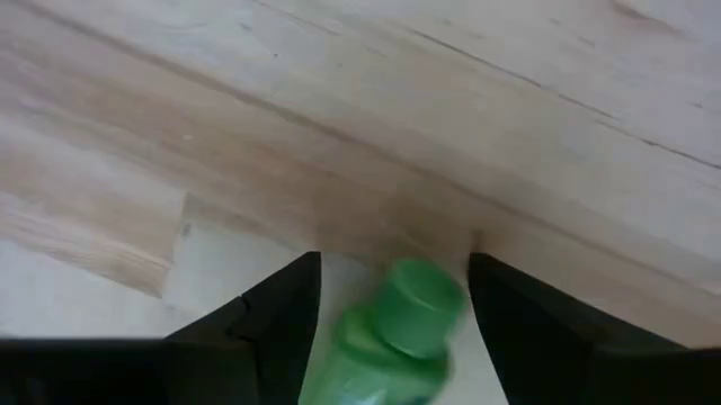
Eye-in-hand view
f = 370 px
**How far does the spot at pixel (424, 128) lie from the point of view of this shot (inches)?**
The spot at pixel (424, 128) sits about 3.7 in away.

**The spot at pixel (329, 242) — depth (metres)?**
I'd estimate 0.109 m.

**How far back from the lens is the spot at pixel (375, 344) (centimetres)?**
Roughly 10.0 cm.

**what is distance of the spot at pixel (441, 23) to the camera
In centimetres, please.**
8.3 cm.

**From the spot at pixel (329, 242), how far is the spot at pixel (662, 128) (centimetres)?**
8.9 cm or so.

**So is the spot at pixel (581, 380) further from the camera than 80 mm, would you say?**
No.

